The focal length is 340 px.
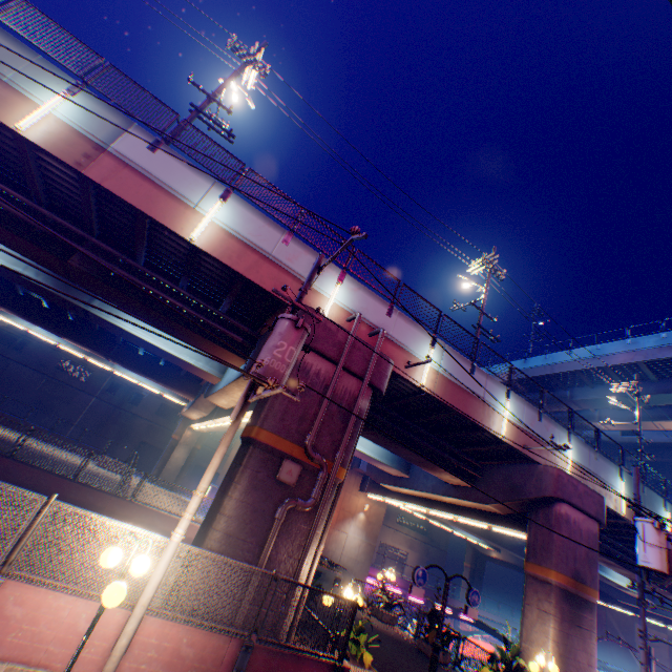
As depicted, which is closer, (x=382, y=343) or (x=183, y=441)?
(x=382, y=343)

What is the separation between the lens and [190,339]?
568 inches

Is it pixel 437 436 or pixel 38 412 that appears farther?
pixel 38 412

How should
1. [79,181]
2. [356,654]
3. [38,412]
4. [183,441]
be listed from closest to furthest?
1. [356,654]
2. [79,181]
3. [183,441]
4. [38,412]

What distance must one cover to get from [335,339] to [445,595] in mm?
9489

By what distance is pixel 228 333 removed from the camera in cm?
1362

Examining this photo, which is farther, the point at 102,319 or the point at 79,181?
the point at 102,319

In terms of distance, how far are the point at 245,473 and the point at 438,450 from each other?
11486 millimetres

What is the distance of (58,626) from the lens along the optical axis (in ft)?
18.6

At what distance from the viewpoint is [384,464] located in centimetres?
2270

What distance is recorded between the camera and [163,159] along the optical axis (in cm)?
1088

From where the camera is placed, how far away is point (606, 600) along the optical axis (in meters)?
36.4

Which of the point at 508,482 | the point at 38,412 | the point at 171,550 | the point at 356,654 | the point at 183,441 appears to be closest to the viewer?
the point at 171,550

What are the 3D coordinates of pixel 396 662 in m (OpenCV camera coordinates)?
(2.19, 11.81, 12.17)

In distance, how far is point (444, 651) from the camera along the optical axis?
14.3 m

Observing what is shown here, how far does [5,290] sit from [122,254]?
758 inches

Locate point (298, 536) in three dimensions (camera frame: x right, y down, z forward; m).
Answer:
(-1.04, 5.56, 9.34)

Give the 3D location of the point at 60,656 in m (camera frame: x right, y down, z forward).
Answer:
(-4.59, 5.34, 5.59)

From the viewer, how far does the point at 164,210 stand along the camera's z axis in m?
10.5

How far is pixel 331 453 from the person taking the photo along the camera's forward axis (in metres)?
10.4

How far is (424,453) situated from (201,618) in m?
13.0

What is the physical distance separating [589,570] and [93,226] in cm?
2439

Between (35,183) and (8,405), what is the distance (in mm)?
40567
